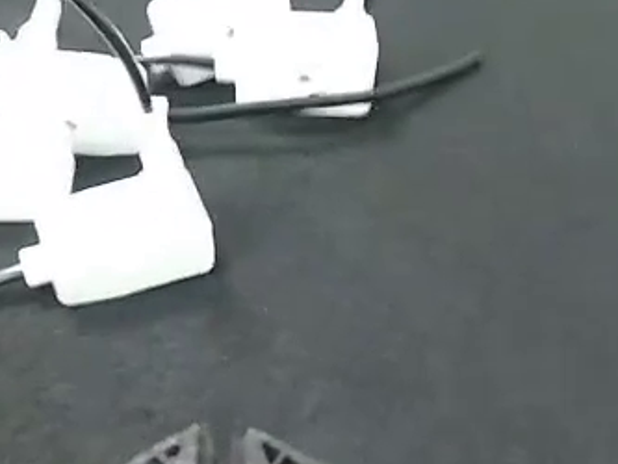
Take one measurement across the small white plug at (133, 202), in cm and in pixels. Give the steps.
Physical size: about 4.7 cm
Edge pixels: (39, 238), (192, 181)
Apparent size = sqrt((192 - 39)^2 + (238 - 181)^2) = 163 px
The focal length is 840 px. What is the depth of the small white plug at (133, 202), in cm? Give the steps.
Depth = focal length * physical size / apparent size = 840 * 4.7 / 163 = 24.2 cm
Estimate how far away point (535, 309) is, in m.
0.247
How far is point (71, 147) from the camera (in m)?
0.268
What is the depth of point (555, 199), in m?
0.269
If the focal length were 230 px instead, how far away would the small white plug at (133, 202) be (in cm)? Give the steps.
Depth = focal length * physical size / apparent size = 230 * 4.7 / 163 = 6.6 cm
